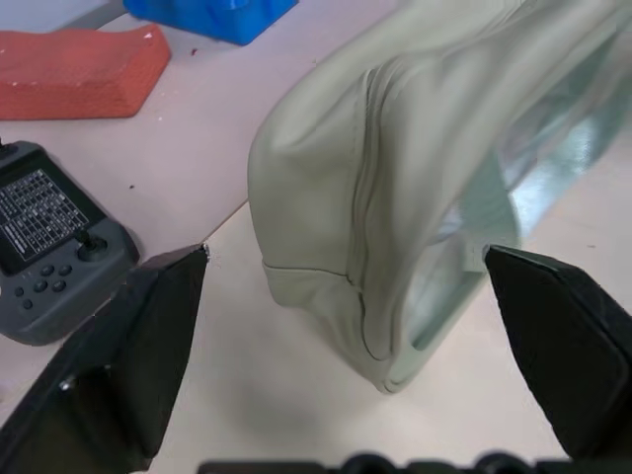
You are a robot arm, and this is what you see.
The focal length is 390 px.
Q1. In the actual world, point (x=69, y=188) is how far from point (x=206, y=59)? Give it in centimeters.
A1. 22.0 cm

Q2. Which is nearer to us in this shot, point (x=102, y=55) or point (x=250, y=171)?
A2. point (x=250, y=171)

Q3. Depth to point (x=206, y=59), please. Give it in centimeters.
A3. 43.7 cm

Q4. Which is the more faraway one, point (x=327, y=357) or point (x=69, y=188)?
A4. point (x=69, y=188)

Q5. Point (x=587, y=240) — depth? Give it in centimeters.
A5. 25.3 cm

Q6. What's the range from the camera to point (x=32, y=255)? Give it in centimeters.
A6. 26.2 cm

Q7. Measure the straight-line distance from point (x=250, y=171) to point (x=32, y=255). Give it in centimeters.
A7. 22.8 cm

